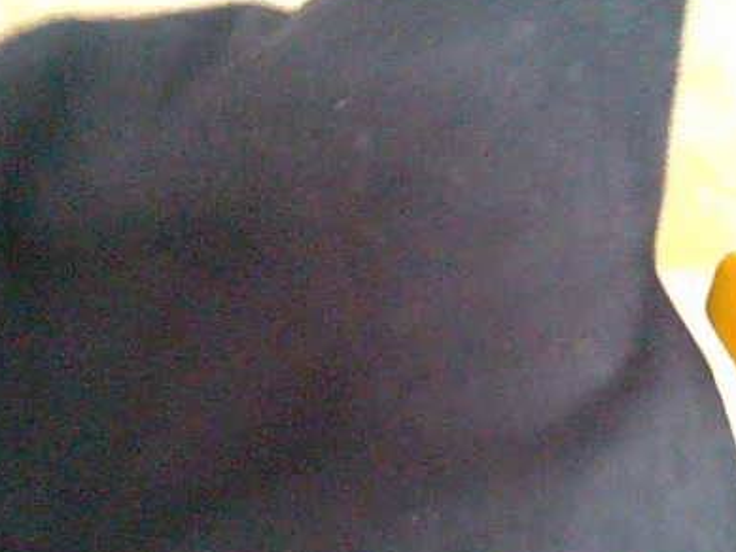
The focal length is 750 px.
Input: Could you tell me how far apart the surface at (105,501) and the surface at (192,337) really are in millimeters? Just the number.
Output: 31
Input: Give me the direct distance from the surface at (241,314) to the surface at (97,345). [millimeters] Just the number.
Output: 25
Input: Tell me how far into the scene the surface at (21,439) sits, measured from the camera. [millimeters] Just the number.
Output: 119
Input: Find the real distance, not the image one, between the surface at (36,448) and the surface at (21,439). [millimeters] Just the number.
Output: 3
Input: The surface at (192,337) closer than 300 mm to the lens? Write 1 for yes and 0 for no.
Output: 1
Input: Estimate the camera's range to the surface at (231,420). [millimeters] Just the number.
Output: 129
